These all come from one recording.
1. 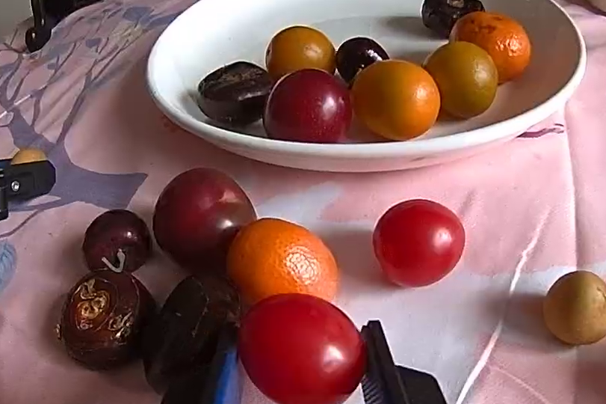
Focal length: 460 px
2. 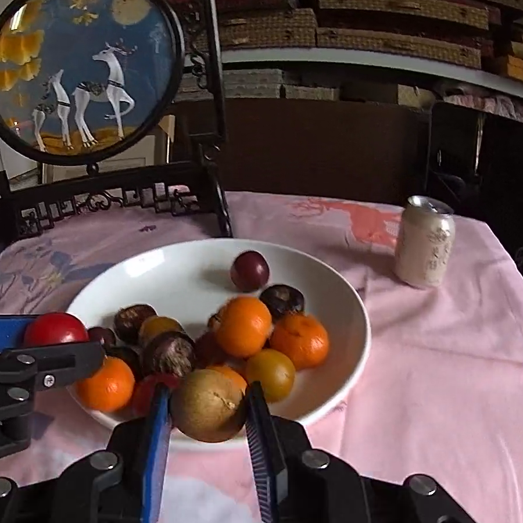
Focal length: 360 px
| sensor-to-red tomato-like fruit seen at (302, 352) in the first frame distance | 10.1 centimeters |
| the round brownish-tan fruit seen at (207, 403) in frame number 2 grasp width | 2.3 centimeters |
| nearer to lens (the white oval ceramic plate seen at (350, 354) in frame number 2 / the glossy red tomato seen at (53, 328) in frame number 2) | The glossy red tomato |
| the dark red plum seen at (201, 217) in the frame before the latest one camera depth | 16.1 centimeters |
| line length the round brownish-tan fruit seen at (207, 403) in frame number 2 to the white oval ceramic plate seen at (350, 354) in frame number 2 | 17.3 centimeters |
